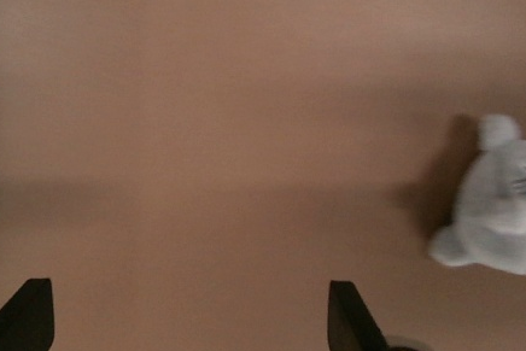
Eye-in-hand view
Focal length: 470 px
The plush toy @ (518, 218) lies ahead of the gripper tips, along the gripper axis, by 0.141 m.
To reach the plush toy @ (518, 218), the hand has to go right.
